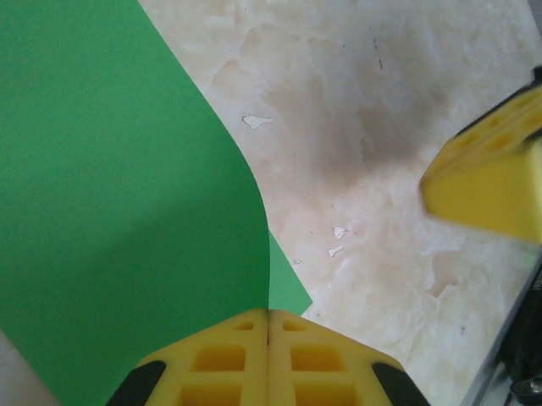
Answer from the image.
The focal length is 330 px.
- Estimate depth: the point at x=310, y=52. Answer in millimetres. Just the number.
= 187
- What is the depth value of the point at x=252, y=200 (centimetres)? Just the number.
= 15.3
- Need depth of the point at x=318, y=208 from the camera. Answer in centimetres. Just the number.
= 17.3
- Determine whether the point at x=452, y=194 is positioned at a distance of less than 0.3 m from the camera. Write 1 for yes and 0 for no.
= 1
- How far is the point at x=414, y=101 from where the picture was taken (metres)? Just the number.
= 0.234
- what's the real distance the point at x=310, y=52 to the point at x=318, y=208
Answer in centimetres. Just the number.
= 8.9
